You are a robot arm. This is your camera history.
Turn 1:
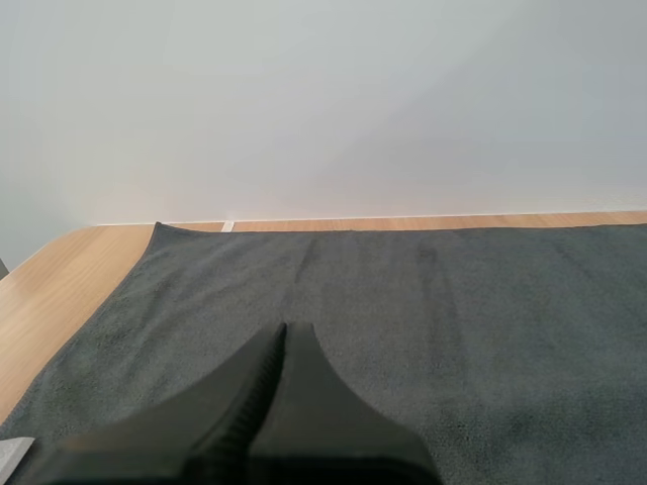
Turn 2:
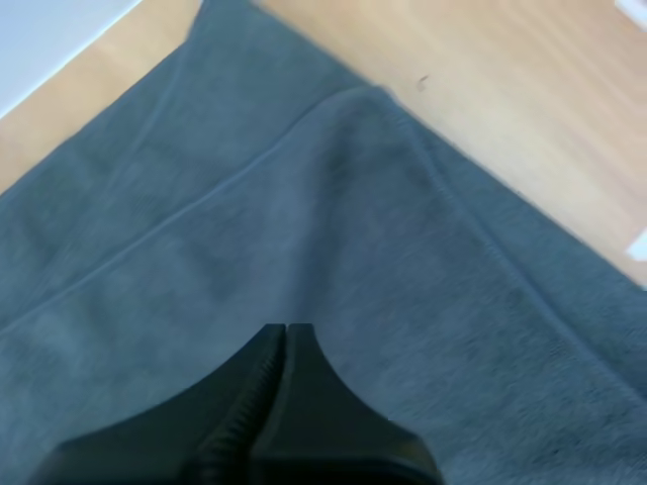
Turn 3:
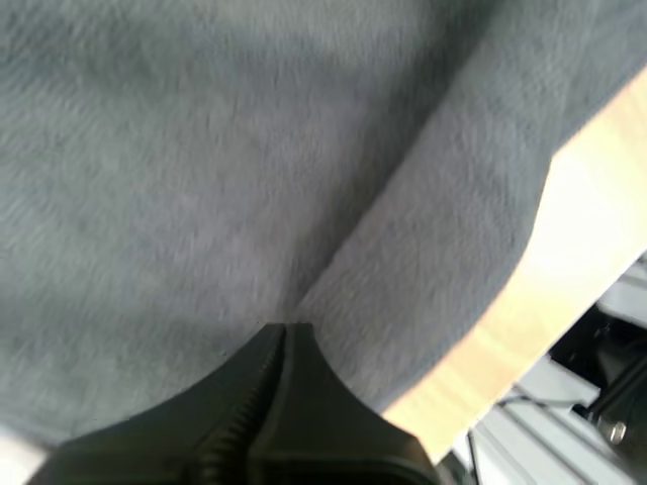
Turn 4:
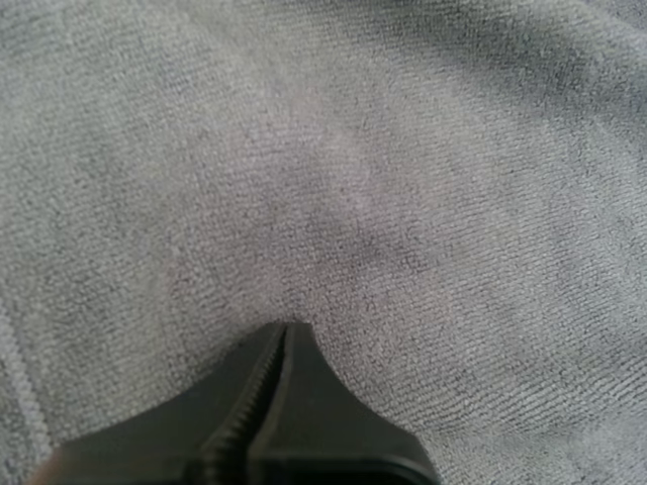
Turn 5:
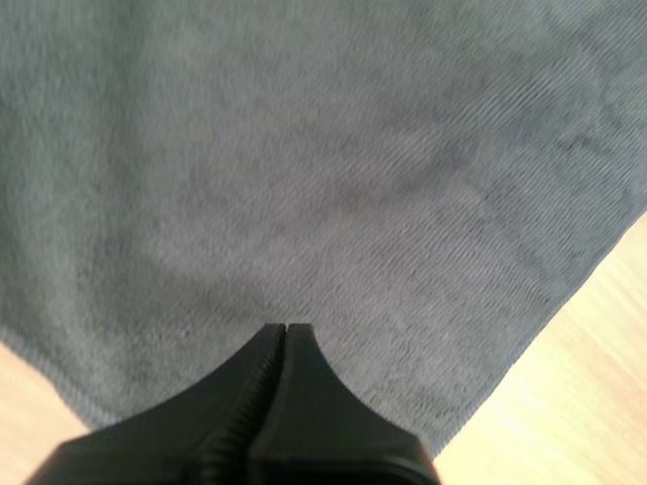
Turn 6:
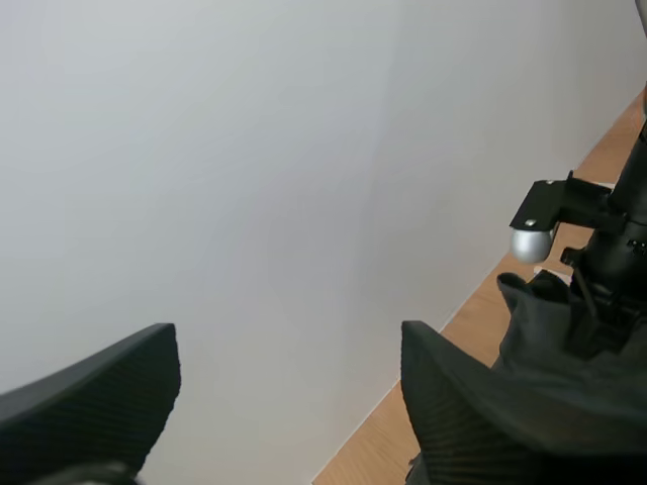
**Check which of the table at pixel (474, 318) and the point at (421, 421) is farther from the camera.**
the table at pixel (474, 318)

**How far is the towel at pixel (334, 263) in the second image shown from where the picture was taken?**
8.2 inches

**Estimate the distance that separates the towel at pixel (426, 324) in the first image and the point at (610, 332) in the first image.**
5.7 inches

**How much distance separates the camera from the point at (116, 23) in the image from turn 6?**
12.5 inches

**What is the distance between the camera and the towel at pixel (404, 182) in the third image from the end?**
5.8 inches

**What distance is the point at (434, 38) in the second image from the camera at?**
9.0 inches

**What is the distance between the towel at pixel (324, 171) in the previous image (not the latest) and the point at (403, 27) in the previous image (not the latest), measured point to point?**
2.9 inches

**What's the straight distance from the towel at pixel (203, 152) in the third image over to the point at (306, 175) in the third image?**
1.4 inches

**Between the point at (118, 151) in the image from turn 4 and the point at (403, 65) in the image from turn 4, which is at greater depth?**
the point at (403, 65) in the image from turn 4

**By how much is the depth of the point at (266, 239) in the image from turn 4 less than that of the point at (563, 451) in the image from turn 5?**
2.3 inches

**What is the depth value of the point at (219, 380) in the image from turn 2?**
3.2 inches

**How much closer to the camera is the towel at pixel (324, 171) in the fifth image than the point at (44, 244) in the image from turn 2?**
1.8 inches

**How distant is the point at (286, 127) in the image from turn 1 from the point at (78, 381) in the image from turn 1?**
12.1 inches

